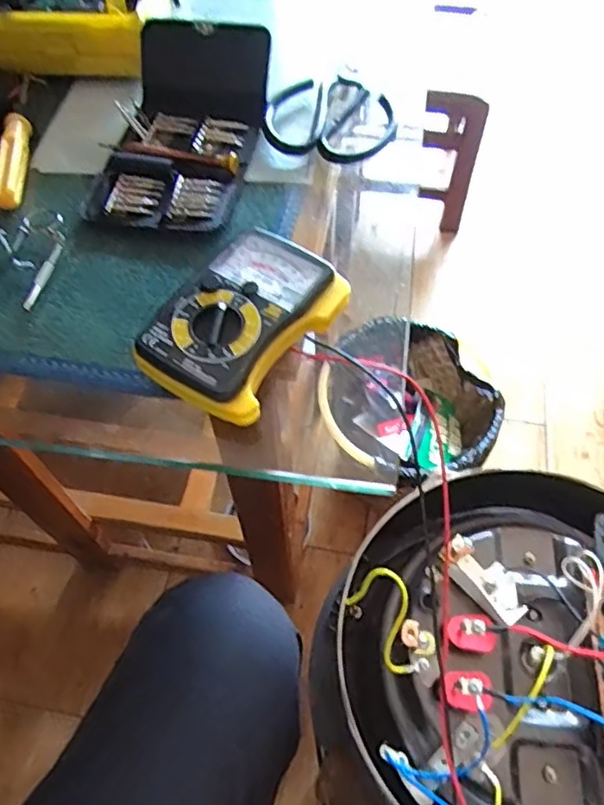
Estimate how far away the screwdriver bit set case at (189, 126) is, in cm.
44.6
